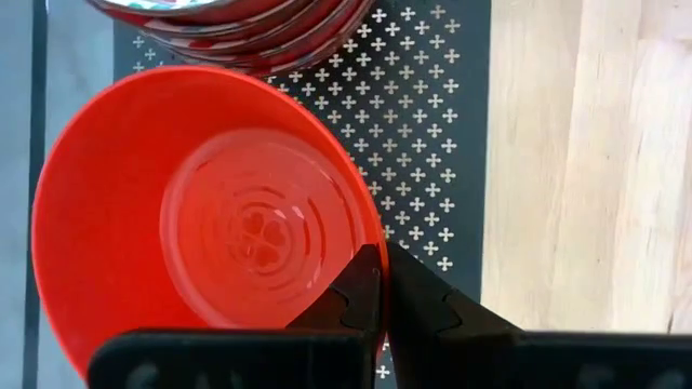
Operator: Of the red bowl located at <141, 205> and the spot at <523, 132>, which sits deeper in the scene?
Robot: That's the spot at <523, 132>.
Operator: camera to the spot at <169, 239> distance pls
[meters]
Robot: Close to 0.148 m.
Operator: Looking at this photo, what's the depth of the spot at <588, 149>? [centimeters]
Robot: About 32.2 cm.
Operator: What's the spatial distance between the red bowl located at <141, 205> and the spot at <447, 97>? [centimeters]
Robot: My estimate is 15.6 cm.
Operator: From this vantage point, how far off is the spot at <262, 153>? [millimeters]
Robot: Somewhere near 137 mm.
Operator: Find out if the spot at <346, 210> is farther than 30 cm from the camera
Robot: No.
